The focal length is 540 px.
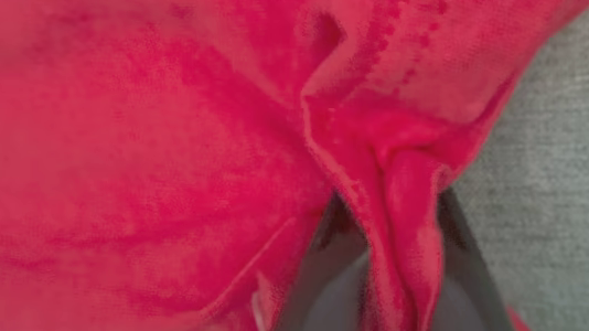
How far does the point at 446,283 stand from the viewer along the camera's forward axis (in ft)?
0.238

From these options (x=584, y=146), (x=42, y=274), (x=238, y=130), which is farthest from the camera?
(x=42, y=274)

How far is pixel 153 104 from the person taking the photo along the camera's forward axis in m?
0.110

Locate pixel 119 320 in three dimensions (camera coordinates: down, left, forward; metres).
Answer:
(0.033, 0.037, 0.125)

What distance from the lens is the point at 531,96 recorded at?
0.083 meters

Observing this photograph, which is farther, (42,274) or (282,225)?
(42,274)

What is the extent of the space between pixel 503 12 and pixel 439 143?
2.4 centimetres

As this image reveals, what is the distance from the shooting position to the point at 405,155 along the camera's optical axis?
0.087 metres

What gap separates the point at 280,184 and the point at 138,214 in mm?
34

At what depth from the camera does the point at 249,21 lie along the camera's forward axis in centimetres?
9.5

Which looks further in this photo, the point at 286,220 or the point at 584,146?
the point at 286,220

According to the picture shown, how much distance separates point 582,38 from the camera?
0.254 feet

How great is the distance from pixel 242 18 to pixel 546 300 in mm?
73

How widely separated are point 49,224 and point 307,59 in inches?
2.85

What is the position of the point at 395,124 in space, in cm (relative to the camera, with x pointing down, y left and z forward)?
(-0.7, -1.7, 8.7)

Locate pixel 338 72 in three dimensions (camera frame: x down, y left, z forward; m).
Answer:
(-0.014, -0.007, 0.083)

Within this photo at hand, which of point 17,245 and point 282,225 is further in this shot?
point 17,245

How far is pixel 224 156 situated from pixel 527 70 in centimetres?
5.7

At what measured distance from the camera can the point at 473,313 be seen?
0.219 ft

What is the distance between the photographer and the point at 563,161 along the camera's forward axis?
0.084 metres

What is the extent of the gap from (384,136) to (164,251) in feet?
0.184

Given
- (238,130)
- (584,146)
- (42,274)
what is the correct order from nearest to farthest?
(584,146) → (238,130) → (42,274)

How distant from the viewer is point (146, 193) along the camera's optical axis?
11.5 centimetres
